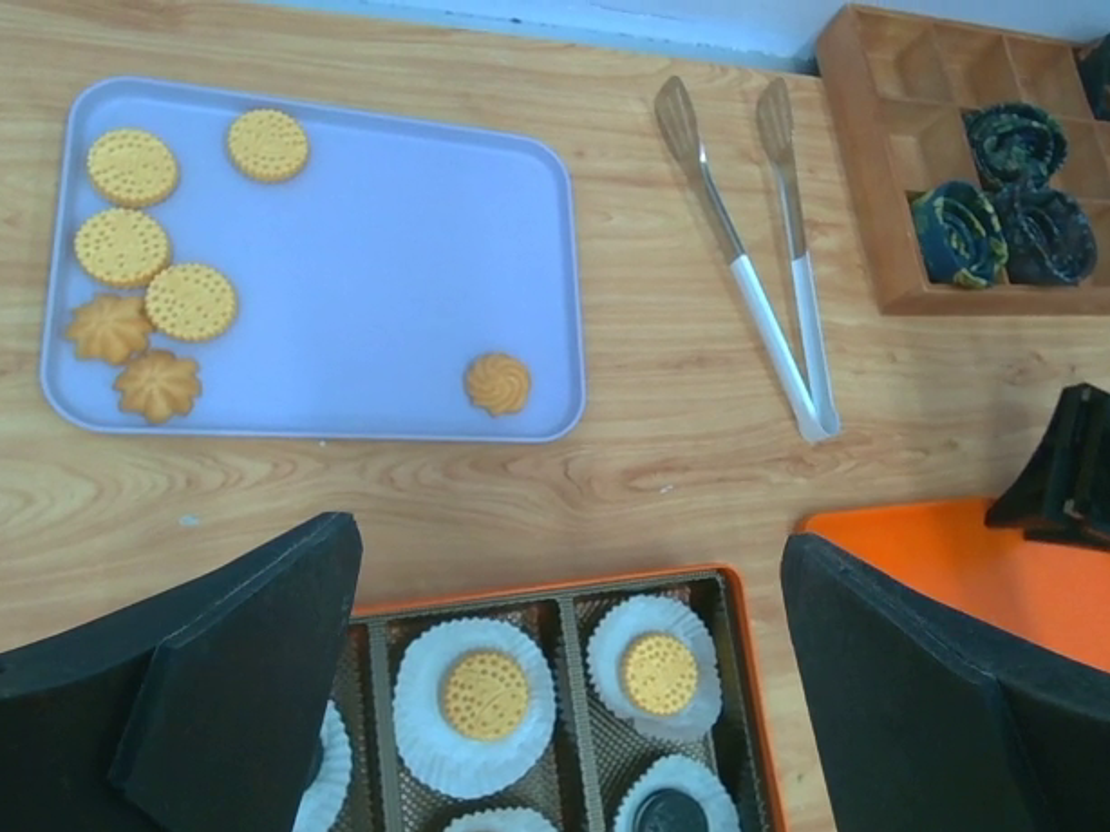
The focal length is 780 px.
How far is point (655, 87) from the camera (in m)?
0.614
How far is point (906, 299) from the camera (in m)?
0.610
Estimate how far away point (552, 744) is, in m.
0.447
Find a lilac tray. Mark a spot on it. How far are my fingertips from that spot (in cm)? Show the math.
Where the fingertips would meet: at (567, 539), depth ~ 14.9 cm
Lilac tray: at (387, 272), depth ~ 49.7 cm
Forward = object depth - fingertip depth = 49.7 - 14.9 = 34.8 cm
Right of the fingertips ~ -11.6 cm
Down from the fingertips ~ -12.7 cm
Straight-line distance = sqrt(forward**2 + right**2 + down**2) = sqrt(34.8**2 + (-11.6)**2 + (-12.7)**2) = 38.8 cm
